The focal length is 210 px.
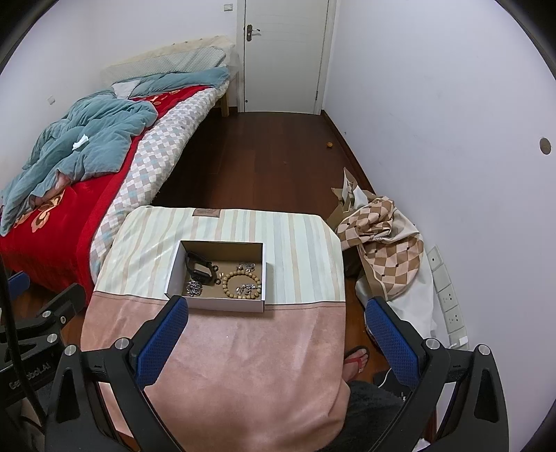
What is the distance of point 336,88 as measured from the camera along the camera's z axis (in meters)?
1.603

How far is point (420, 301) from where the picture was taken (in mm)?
660

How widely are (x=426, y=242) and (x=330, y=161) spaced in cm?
102.0

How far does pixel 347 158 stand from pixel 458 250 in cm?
123.6

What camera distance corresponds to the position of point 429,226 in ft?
2.410

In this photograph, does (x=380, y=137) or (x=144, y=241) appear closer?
(x=144, y=241)

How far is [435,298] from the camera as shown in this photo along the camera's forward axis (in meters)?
0.655

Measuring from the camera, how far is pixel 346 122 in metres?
1.532

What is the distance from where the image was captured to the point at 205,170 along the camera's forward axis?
1.385 m

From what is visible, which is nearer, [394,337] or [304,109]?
[394,337]

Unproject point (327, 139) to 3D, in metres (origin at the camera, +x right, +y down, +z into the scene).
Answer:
(0.466, -0.879, 1.776)

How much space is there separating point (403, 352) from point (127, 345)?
0.373ft

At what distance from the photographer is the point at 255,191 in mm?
1279

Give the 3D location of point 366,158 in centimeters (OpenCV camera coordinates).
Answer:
(60.7, -52.8, 129.9)

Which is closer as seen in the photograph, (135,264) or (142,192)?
(135,264)

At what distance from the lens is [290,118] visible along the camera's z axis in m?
2.040

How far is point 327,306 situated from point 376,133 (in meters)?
1.154

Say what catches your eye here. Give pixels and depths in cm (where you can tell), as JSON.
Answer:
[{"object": "black strap", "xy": [198, 266]}, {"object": "table", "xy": [222, 364], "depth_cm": 33.0}, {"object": "shallow white cardboard box", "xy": [217, 305], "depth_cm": 36.6}]
